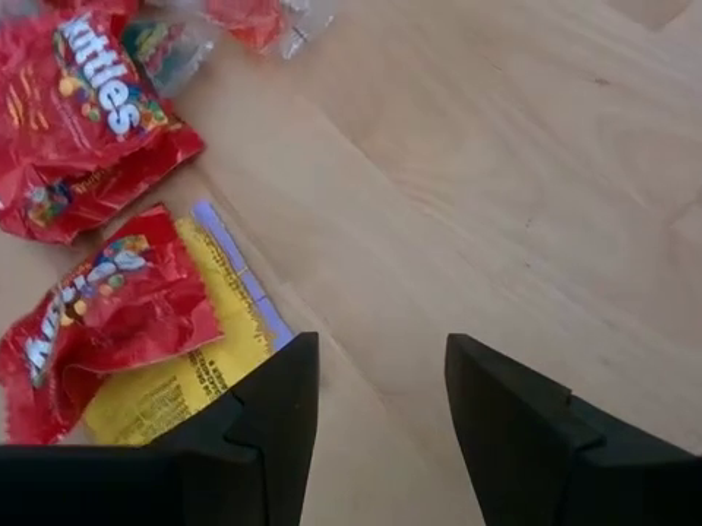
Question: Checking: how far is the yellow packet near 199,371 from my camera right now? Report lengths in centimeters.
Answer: Around 14.0 centimeters.

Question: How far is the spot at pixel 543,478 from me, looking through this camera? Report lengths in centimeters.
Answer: The spot at pixel 543,478 sits about 6.6 centimeters away.

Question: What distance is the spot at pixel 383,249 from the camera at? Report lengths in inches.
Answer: Its depth is about 5.9 inches.

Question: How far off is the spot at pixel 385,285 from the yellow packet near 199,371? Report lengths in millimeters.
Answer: About 62 millimeters apart.

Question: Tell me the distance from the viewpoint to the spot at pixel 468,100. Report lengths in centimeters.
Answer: Maybe 15.8 centimeters.

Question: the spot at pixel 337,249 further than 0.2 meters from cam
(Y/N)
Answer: N

